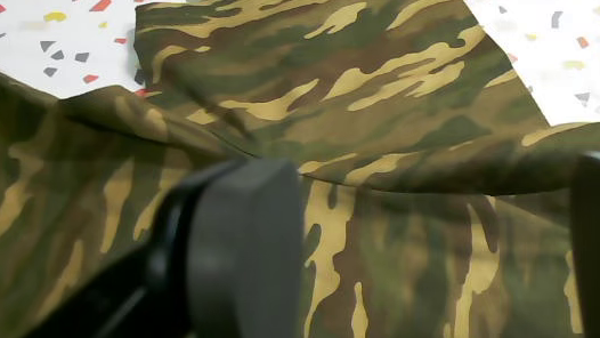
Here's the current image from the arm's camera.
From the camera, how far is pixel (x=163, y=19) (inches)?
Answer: about 15.1 in
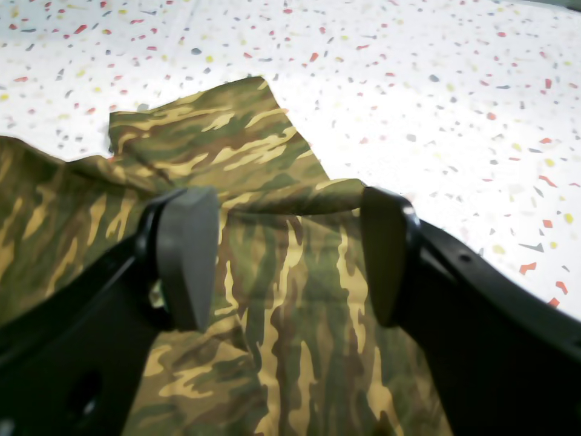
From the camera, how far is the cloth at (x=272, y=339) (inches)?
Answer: about 10.4 in
